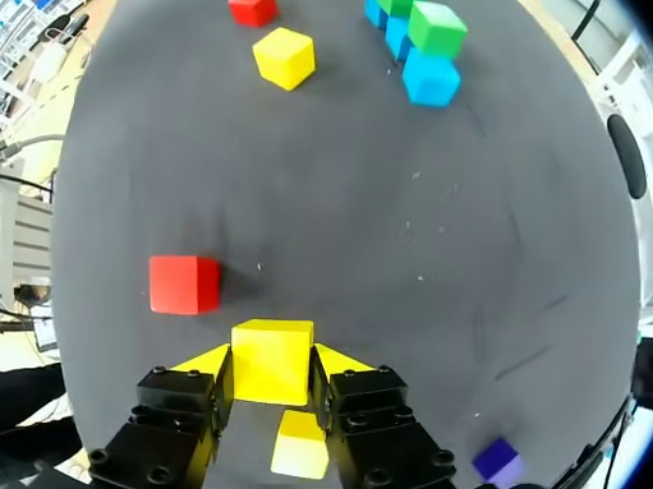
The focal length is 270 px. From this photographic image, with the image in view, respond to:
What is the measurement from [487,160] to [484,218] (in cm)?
4.5

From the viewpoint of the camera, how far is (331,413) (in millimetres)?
73

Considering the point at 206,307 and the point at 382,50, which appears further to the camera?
the point at 382,50

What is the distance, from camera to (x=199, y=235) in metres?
0.15

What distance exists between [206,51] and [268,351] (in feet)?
0.81

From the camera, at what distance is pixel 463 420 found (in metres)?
0.14

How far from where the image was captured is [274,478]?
0.432ft

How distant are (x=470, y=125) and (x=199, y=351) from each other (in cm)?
24.6

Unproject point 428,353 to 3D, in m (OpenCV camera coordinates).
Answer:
(0.064, 0.064, 0.147)

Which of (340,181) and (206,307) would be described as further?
(340,181)

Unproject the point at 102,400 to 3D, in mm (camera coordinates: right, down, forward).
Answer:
(-175, 130, 134)

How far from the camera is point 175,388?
0.201 ft

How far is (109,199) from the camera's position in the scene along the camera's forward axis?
0.520 feet

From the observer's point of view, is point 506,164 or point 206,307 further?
point 506,164

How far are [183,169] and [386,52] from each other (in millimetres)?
185

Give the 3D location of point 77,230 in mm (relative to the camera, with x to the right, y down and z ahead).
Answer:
(-207, -14, 155)

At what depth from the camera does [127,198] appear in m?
0.16

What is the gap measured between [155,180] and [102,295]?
97mm

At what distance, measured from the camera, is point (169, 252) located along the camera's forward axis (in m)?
0.15

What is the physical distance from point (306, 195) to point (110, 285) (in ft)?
0.51

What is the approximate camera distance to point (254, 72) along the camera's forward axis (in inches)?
6.84
